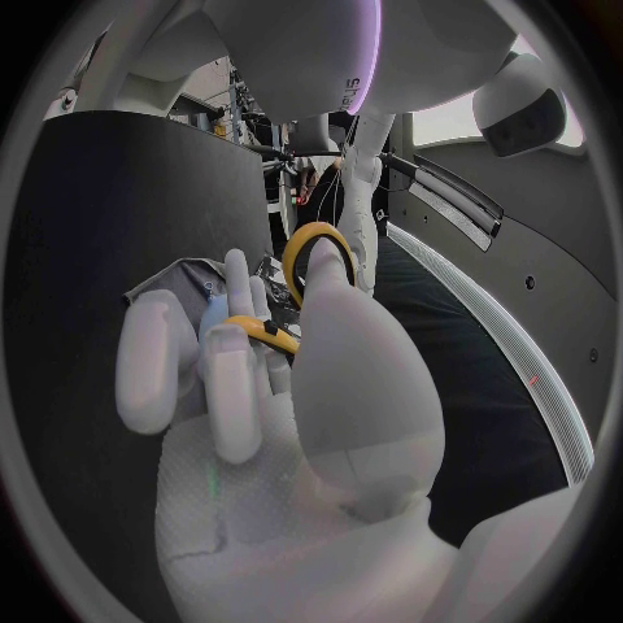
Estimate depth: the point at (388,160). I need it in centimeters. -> Around 61.1 cm
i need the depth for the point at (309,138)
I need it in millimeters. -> Around 1089 mm
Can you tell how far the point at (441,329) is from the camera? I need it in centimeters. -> Around 114.6 cm
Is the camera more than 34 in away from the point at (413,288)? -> Yes
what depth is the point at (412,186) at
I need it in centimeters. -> Around 56.7 cm
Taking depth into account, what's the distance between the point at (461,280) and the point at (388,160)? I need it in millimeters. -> Around 1351 mm
